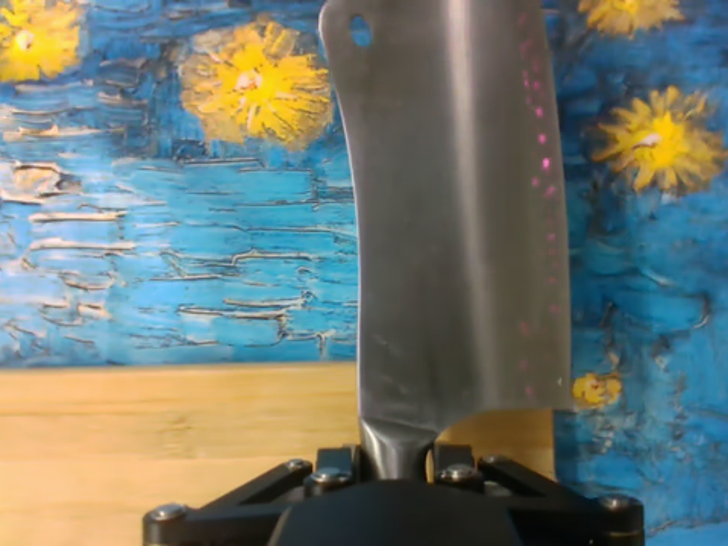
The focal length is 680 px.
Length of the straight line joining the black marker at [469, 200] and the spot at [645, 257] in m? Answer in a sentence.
I'd need a view that shows the black marker, and this one doesn't.

distance from camera to the board at [131, 454] in m? Tell me briefly.
Somewhere near 0.303 meters.

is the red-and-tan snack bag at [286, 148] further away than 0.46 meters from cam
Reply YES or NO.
No red-and-tan snack bag in view, so I can't say.

